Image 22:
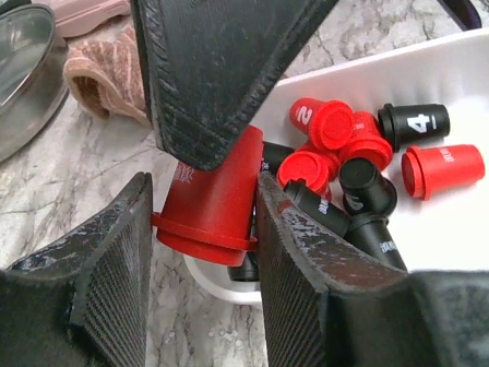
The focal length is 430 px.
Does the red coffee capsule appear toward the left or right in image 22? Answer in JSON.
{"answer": "right"}
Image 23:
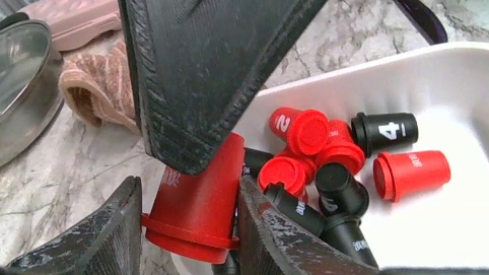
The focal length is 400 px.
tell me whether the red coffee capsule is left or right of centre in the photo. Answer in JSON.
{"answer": "right"}
